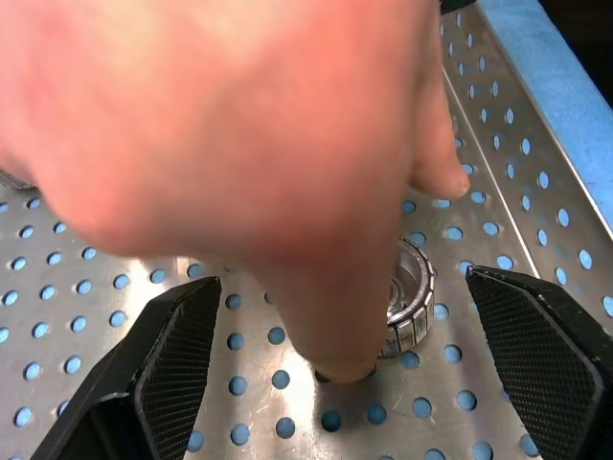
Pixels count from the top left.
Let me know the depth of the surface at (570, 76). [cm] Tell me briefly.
It's roughly 16.9 cm from the lens.

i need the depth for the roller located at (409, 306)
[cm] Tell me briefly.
The camera is 12.0 cm from the roller located at (409, 306).

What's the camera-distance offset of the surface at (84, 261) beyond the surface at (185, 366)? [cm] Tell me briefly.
It's 7.9 cm deeper.

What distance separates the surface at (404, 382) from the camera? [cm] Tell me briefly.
Its depth is about 12.4 cm.

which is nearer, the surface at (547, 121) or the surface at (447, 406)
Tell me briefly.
the surface at (447, 406)

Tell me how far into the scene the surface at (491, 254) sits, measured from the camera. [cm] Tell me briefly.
The surface at (491, 254) sits about 14.4 cm away.

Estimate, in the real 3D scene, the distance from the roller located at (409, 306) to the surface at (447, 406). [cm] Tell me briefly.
Just about 3.4 cm.

